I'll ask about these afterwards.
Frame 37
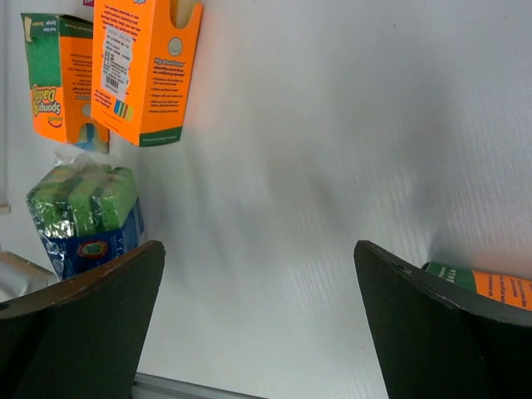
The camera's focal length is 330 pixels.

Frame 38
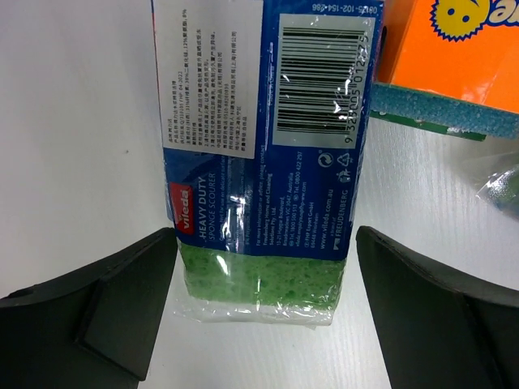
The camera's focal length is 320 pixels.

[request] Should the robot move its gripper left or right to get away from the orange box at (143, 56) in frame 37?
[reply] right
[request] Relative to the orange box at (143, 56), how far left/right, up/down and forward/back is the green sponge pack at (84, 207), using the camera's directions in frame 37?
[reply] left 2.0 in, then down 4.4 in, then forward 0.5 in
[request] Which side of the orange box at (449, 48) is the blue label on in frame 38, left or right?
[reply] left
